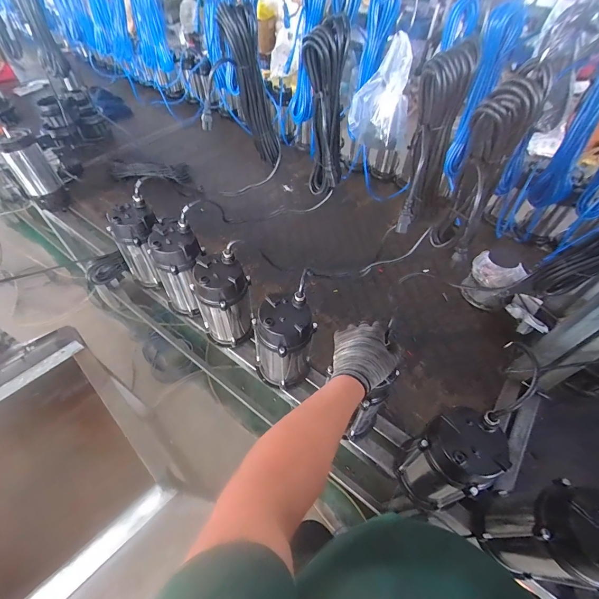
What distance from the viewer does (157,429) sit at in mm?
1394

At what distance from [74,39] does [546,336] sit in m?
2.435

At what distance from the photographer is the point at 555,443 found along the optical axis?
71.2 cm

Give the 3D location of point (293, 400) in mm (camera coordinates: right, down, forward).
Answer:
(-16, 260, 813)

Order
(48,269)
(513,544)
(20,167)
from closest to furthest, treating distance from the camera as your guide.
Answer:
(513,544) < (20,167) < (48,269)

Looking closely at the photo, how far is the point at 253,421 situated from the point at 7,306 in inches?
64.75

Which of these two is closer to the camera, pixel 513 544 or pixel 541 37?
pixel 513 544

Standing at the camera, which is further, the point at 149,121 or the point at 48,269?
the point at 48,269

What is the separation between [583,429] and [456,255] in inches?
22.89

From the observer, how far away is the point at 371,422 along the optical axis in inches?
29.65

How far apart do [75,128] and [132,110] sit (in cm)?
39.1

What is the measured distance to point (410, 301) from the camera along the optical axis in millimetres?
999

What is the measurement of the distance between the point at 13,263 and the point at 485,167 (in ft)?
8.163

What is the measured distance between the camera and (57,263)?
6.966 feet

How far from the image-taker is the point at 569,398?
80.5 centimetres

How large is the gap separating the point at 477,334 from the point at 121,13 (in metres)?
1.899

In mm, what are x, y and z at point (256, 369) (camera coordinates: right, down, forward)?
(-113, 186, 843)

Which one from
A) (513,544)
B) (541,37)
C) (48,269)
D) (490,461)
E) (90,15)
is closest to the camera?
(490,461)

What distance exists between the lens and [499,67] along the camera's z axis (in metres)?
0.732

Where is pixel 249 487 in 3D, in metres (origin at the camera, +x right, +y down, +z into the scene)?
(-0.052, 0.194, 0.326)

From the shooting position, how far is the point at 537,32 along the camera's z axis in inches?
25.56

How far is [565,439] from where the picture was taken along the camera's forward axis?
2.338 ft

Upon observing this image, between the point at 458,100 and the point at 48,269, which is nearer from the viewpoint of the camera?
the point at 458,100
